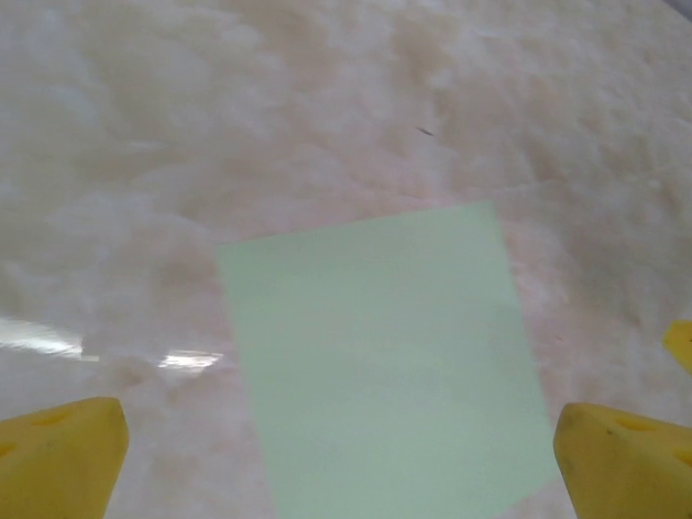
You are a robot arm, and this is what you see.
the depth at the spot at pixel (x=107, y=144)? 197 mm
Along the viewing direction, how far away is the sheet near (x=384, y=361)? 242 mm
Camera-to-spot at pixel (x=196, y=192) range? 212 mm
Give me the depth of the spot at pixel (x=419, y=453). 243 mm
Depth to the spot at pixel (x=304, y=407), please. 218 mm
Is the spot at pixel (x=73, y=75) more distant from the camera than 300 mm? no
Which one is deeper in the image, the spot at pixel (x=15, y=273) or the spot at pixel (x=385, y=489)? the spot at pixel (x=385, y=489)
